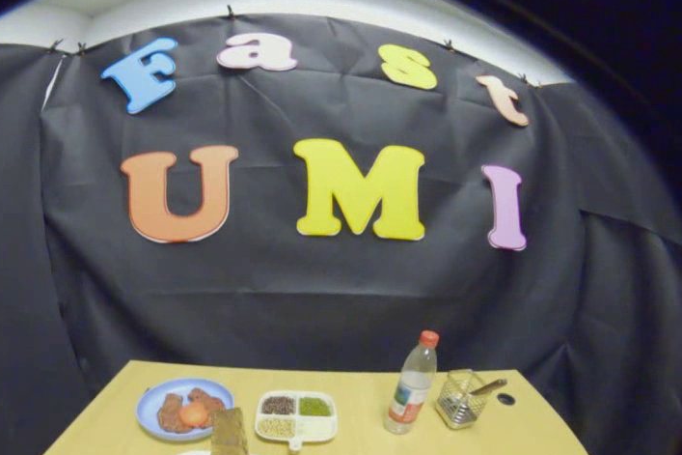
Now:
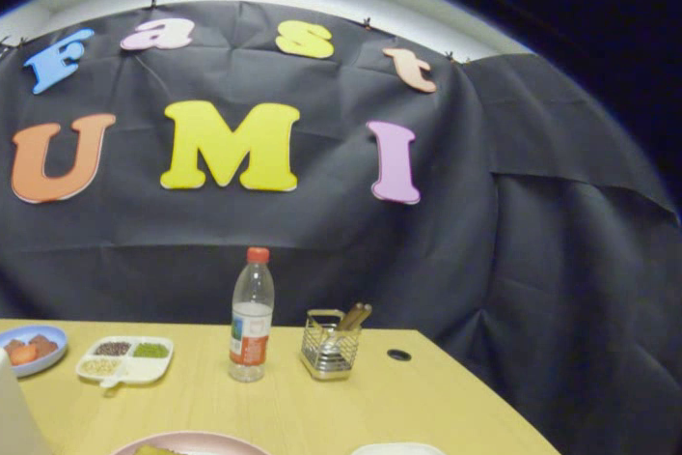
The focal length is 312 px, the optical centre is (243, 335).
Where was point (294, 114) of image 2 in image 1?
[420, 158]
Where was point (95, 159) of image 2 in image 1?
[225, 199]
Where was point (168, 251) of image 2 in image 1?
[309, 298]
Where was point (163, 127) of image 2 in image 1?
[293, 166]
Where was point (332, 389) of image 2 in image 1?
[462, 436]
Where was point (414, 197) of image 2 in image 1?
[521, 244]
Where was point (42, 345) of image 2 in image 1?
[207, 401]
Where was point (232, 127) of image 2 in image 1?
[364, 172]
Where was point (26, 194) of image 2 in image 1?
[151, 233]
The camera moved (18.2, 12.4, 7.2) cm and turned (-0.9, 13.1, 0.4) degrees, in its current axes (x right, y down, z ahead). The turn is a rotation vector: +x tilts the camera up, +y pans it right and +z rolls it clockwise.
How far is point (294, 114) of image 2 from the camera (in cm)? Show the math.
In image 1: (420, 158)
Lens distortion: too large to triangulate
Depth: about 63.8 cm
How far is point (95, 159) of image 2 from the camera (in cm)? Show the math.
In image 1: (225, 199)
Lens distortion: too large to triangulate
Depth: about 63.8 cm
